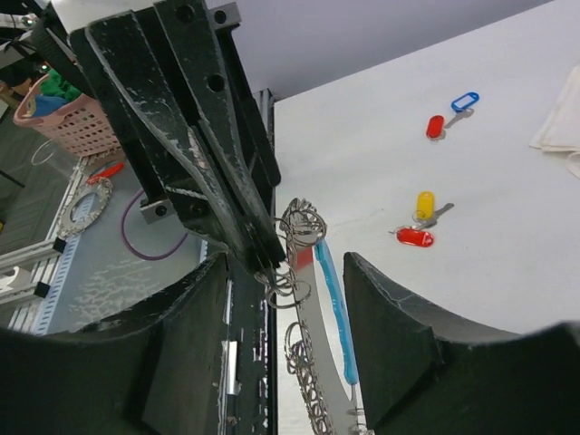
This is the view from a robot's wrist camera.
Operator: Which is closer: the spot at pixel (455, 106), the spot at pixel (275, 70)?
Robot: It looks like the spot at pixel (455, 106) is nearer.
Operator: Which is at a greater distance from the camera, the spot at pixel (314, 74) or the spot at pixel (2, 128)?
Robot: My answer is the spot at pixel (2, 128).
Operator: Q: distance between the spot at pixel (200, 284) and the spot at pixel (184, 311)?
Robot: It comes to 0.8 in.
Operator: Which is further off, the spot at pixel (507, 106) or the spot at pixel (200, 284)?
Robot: The more distant is the spot at pixel (507, 106).
